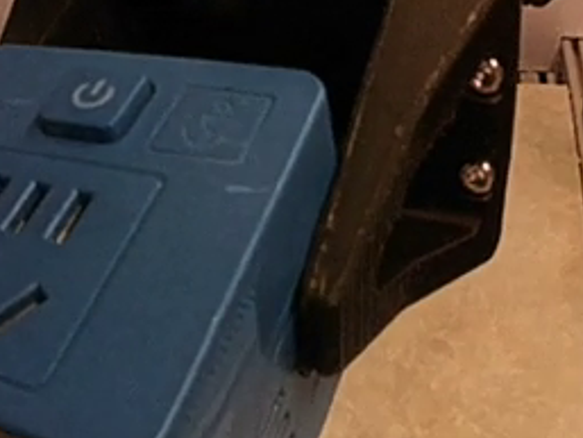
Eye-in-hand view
Given 0.13 meters, is the surface at [275, 411] nearer the camera than that?

Yes

Checking: how far is the cube at [89, 259] from my camera right now (metres)?

0.089

Of the surface at [384, 405] and the surface at [468, 17], which has the smaller depth?

surface at [468, 17]

Report the depth value at the surface at [207, 359]. [metres]

0.081

Estimate the real-world distance between the surface at [243, 232] and the cube at [89, 259]. [metres]

0.018

Please compute the straight-line distance between the surface at [568, 266] and the surface at [384, 405]. [metres]

0.198

